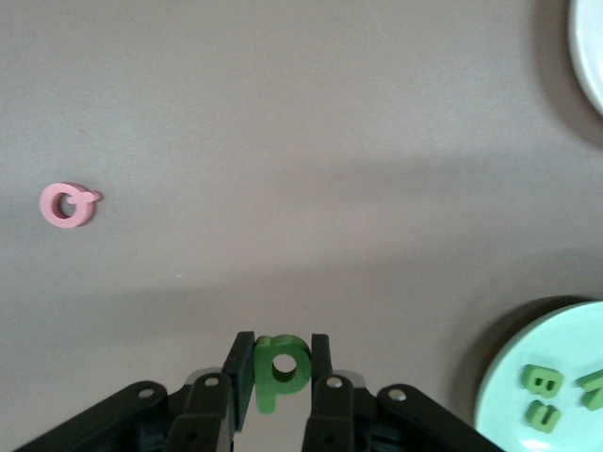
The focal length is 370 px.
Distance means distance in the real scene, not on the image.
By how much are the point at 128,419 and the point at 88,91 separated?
0.778ft

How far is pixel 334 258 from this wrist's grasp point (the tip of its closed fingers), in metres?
0.133

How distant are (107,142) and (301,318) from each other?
19.5 cm

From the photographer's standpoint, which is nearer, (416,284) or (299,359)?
(299,359)

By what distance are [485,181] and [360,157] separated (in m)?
0.102

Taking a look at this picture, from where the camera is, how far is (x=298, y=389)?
15.4 cm

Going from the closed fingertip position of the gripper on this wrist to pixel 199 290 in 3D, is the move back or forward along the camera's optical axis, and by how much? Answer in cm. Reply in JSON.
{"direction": "forward", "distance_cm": 11.9}

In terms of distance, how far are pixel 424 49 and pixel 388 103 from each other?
4.6cm

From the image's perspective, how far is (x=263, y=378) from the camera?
152 mm

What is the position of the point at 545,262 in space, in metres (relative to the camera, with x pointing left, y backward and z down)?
(-0.200, -0.301, 0.027)

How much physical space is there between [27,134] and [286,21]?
19.9cm

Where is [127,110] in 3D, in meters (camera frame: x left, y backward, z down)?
(0.125, -0.257, -0.085)

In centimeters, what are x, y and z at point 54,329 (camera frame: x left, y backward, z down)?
(19.4, -28.1, 7.7)

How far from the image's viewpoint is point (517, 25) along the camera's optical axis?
0.266m

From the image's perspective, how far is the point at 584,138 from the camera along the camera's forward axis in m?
0.285

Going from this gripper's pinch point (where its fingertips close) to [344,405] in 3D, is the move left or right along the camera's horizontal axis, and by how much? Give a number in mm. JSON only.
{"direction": "right", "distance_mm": 22}

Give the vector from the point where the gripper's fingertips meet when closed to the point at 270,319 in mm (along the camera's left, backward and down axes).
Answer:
(17, -128, 9)

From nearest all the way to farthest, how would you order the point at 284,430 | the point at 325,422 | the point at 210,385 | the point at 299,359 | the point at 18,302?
the point at 325,422
the point at 210,385
the point at 299,359
the point at 18,302
the point at 284,430

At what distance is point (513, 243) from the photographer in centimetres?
29.6

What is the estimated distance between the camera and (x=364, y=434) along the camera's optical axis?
0.352 feet

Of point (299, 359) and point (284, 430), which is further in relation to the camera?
point (284, 430)

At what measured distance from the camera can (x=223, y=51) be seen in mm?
254

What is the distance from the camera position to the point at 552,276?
30.4 centimetres

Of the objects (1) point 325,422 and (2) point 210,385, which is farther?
(2) point 210,385

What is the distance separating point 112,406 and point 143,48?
0.236 metres

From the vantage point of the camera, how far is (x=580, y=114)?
281mm

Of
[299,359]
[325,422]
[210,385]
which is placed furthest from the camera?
[299,359]
